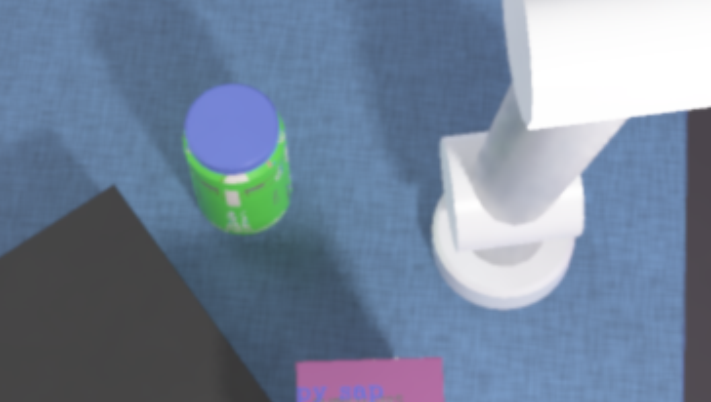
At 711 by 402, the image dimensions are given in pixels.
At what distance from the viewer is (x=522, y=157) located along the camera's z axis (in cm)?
101.2

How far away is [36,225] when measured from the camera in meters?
1.393

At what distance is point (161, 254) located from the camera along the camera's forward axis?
4.238 ft

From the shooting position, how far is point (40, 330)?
1273 millimetres

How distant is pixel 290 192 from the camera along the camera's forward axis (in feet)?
4.531

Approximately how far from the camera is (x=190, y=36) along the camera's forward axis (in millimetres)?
1451

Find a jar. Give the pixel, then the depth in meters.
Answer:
(237,159), 1.272 meters

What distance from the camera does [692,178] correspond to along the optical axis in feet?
7.535
